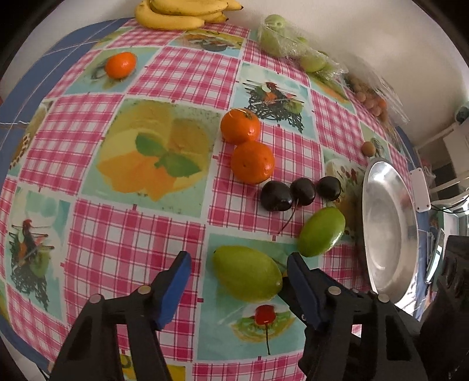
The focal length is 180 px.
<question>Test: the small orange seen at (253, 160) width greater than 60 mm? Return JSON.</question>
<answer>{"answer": false}</answer>
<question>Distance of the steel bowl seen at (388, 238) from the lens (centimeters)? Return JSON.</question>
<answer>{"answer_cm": 22.4}</answer>
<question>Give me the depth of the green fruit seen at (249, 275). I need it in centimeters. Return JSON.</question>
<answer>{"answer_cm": 11.3}</answer>
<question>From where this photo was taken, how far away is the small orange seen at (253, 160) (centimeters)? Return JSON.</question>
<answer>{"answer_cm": 13.9}</answer>
